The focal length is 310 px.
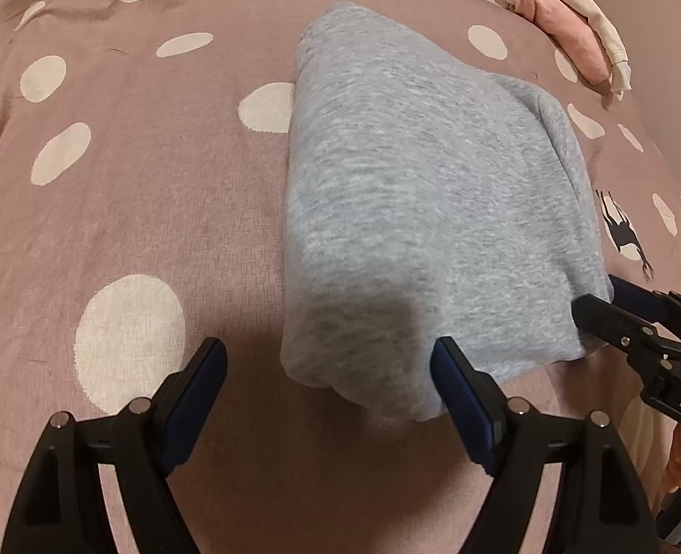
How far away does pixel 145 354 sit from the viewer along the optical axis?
0.119 m

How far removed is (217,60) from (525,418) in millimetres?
336

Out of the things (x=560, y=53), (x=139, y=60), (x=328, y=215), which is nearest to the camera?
(x=328, y=215)

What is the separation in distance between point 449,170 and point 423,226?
0.139ft

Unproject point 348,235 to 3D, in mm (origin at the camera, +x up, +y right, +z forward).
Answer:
(12, 2, 90)

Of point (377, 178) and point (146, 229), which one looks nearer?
point (377, 178)

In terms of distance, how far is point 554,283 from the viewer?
0.444 feet

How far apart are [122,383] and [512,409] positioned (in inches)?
5.97

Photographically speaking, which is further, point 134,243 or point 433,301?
point 134,243

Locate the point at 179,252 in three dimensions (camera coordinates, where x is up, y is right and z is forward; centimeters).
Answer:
(1.2, -8.2, 14.3)

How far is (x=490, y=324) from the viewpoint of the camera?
121 mm

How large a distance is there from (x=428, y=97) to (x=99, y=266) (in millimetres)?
191

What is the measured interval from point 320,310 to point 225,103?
196 millimetres

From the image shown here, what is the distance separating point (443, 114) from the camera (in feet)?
0.425

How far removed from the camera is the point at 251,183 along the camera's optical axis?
0.168 meters

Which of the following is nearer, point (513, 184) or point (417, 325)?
point (417, 325)

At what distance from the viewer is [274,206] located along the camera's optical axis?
0.163m

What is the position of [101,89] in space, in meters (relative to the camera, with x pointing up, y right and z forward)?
(0.183, -0.237, 0.198)

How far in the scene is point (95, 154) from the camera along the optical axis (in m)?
0.164

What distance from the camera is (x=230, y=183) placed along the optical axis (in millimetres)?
166

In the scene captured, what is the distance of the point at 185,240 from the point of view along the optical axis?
14.6 cm

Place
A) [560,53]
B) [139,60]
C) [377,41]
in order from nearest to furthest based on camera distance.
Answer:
[377,41]
[139,60]
[560,53]

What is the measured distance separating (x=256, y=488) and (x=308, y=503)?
2.2 centimetres
